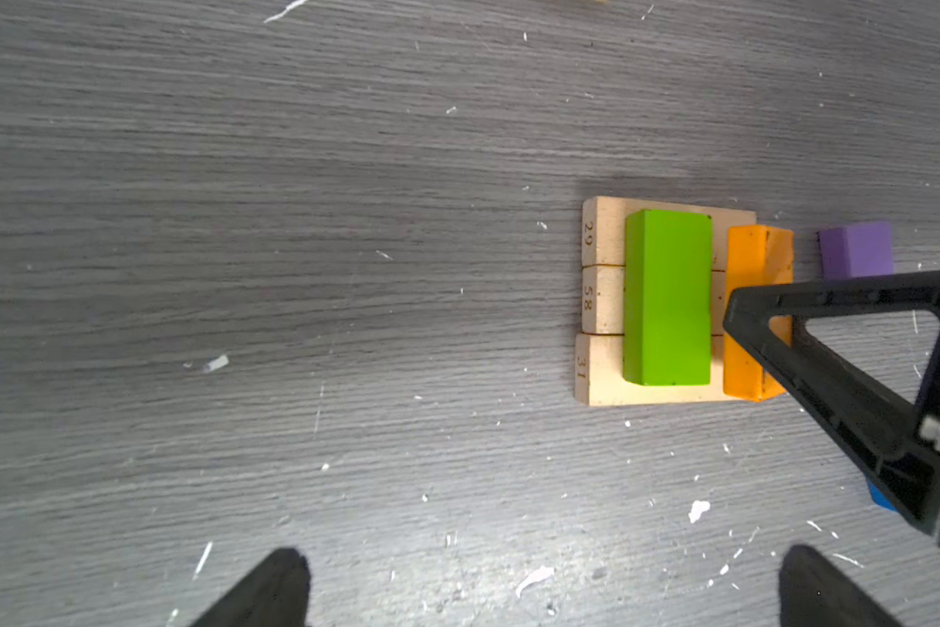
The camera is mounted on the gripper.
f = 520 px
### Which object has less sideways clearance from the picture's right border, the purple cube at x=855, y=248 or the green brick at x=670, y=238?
the purple cube

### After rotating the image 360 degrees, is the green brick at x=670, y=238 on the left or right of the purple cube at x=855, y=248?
left

